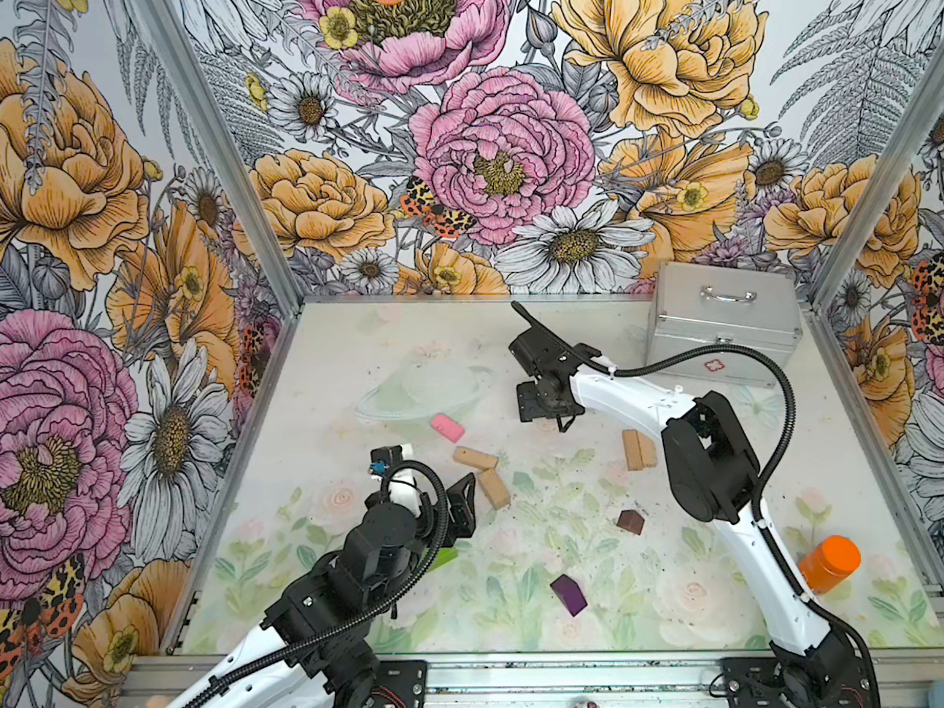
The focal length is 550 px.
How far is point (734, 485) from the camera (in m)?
0.634
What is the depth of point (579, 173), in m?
1.041
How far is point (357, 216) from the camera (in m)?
1.114
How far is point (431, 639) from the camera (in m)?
0.799
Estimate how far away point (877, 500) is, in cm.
94.5
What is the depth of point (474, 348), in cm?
115.7
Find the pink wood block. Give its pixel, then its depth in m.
(451, 429), 1.014 m
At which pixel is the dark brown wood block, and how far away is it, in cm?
(629, 520), 89.8 cm
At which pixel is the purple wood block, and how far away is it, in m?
(568, 591), 0.830 m
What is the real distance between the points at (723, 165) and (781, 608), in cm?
75.1
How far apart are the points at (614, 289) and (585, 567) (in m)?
0.640
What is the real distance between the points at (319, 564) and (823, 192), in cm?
107.0
